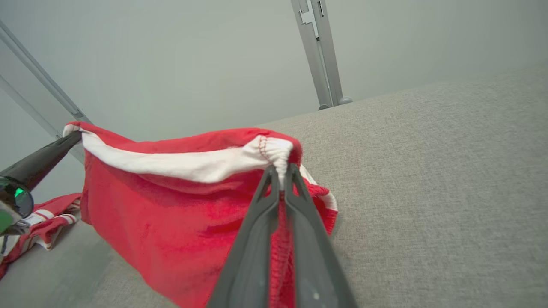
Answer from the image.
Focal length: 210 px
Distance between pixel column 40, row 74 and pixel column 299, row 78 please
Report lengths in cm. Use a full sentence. The estimated distance from pixel column 299, row 78 to pixel column 40, row 74 is 99.1 centimetres.
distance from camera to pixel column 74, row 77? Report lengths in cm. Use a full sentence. From the lens, pixel column 74, row 77 is about 76.7 centimetres away.
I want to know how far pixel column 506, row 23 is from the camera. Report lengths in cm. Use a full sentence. The estimated depth of pixel column 506, row 23 from the camera is 44.1 centimetres.
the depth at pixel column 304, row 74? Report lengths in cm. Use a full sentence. Pixel column 304, row 74 sits 61.4 centimetres from the camera.
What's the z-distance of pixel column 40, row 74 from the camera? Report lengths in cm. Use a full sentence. Pixel column 40, row 74 appears at a camera distance of 76.2 centimetres.
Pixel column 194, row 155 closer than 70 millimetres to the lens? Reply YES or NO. NO
